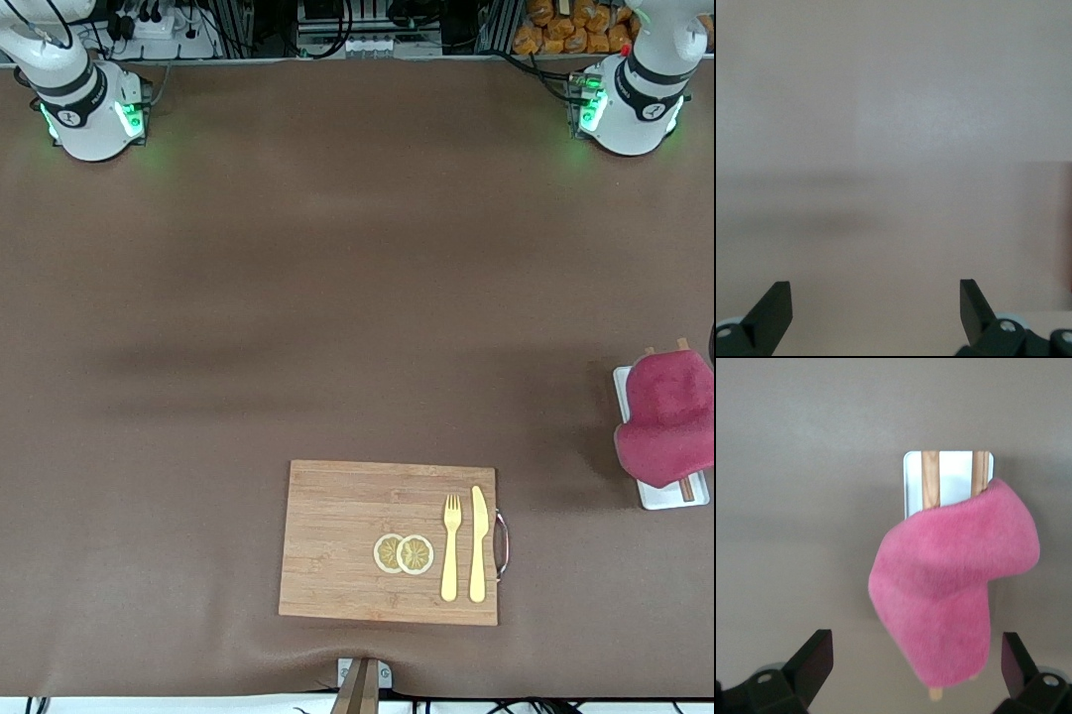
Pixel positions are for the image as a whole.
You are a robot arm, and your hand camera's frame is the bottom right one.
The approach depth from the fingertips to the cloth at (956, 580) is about 8.6 centimetres.
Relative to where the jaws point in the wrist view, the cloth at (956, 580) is 1.9 centimetres up.
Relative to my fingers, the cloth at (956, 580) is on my right.
